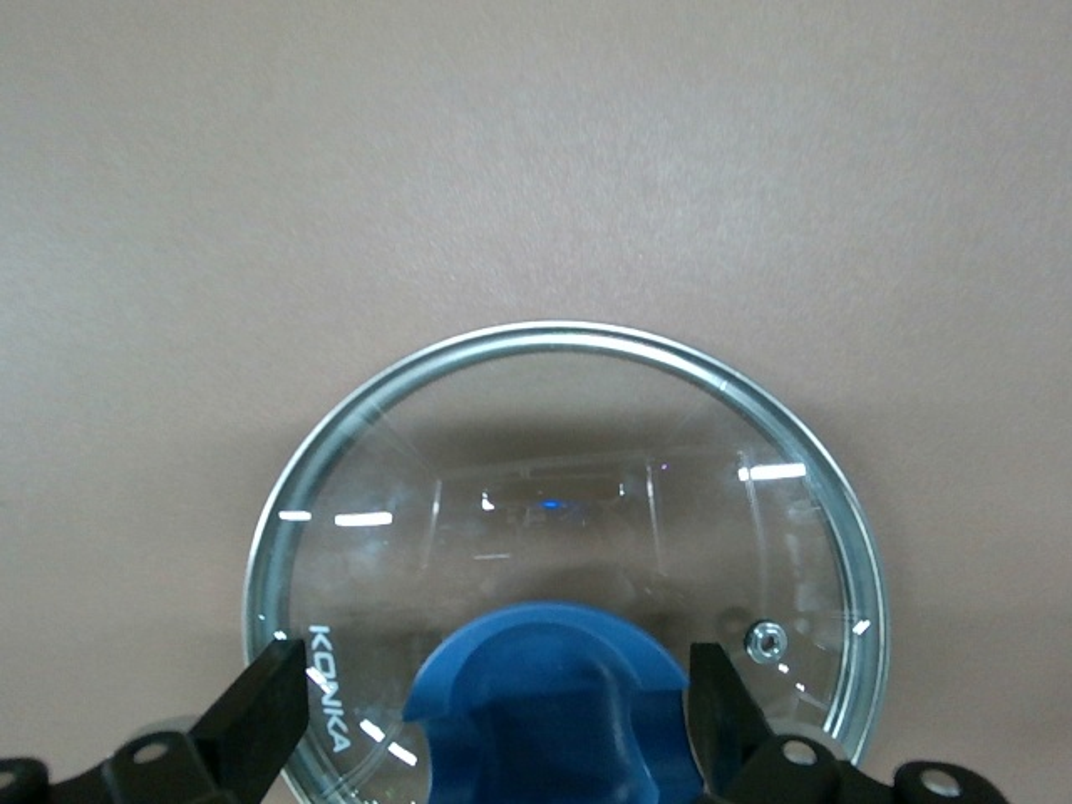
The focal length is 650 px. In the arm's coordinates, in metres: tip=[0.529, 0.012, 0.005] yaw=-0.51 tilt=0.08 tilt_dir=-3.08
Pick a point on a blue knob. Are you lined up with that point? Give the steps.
Blue knob: pixel (553, 702)
Where the gripper would land: (500, 654)
Error right in the picture ≈ 0.014 m
Error up in the picture ≈ 0.000 m
Picture right, in the arm's axes = (cos(yaw), sin(yaw)) = (cos(-0.51), sin(-0.51)) = (0.873, -0.488)
Picture up, in the arm's axes = (-sin(yaw), cos(yaw)) = (0.488, 0.873)
Move = error right × picture right + error up × picture up = 0.014 × (0.873, -0.488) + 0.000 × (0.488, 0.873) = (0.012, -0.007) m
New position = tip + move = (0.529, 0.012) + (0.012, -0.007) = (0.541, 0.005) m
Length of the move = √(0.012² + (-0.007)²) = 0.014 m
Lined up (within 0.02 m)? 0.014 < 0.02, so yes
